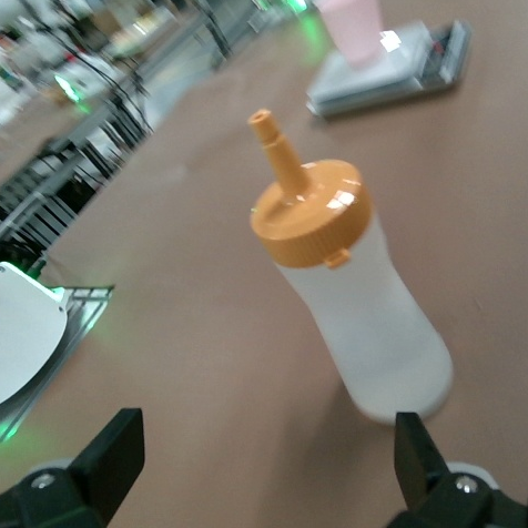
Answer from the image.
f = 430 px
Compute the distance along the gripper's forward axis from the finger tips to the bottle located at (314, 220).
0.007 metres.
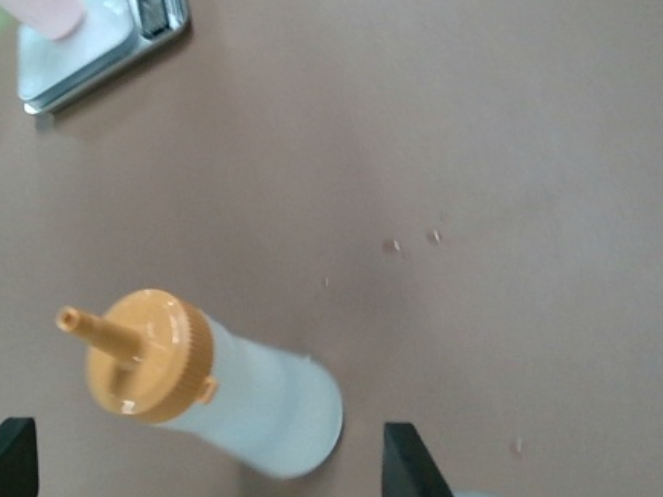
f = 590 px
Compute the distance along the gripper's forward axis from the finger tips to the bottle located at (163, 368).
0.061 metres.
